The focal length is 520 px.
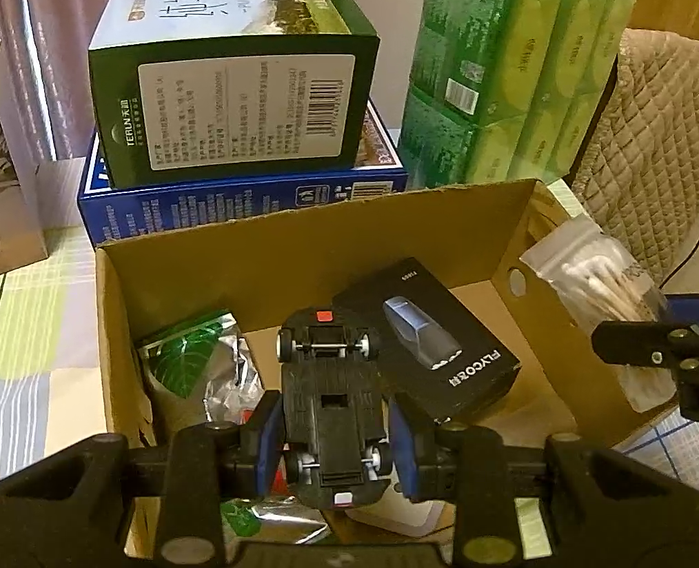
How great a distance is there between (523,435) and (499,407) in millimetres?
32

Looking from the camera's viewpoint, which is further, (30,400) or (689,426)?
(689,426)

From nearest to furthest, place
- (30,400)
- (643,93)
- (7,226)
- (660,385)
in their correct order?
(660,385), (30,400), (7,226), (643,93)

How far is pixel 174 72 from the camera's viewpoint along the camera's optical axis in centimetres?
31.2

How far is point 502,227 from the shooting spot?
0.422 metres

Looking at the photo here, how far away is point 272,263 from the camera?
0.358 metres

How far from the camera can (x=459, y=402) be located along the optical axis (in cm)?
32.2

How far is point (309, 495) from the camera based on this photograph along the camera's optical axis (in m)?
0.136

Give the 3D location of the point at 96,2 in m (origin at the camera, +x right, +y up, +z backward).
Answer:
(-0.646, 0.721, -1.058)

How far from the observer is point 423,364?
1.126ft

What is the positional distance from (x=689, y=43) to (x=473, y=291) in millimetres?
548

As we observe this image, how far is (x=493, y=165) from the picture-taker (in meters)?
0.485

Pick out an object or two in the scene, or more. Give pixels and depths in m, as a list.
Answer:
- black toy car [333, 401]: 0.153 m
- open cardboard box [188, 270]: 0.334 m
- black FLYCO box [443, 346]: 0.351 m
- foil pouch [195, 360]: 0.350 m

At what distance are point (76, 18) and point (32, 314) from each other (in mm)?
1076

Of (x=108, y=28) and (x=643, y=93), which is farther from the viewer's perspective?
(x=643, y=93)

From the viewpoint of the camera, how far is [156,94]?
32.0 centimetres

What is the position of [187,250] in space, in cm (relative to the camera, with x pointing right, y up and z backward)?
(-10.4, 2.1, -31.9)

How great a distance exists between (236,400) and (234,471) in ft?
0.776
